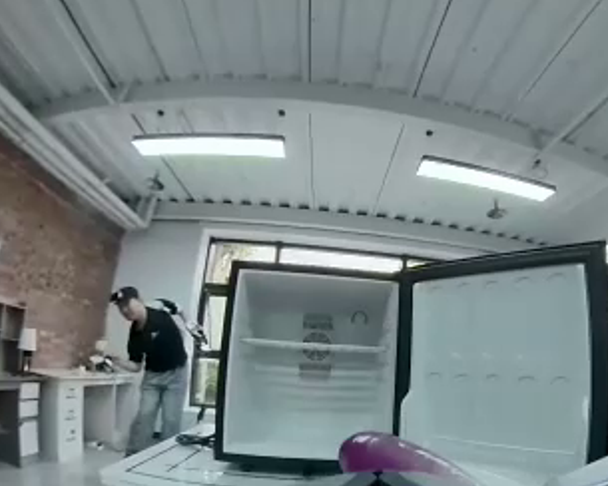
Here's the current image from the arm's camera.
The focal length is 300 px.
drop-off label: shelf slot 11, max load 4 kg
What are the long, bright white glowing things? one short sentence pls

They're ceiling light fixtures.

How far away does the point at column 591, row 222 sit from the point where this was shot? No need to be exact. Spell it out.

two hundred seventy-five centimetres

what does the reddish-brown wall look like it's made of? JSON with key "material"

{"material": "brick"}

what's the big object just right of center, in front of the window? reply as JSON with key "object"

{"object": "small fridge with its door open"}

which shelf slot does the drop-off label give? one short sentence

The label gives shelf slot 11.

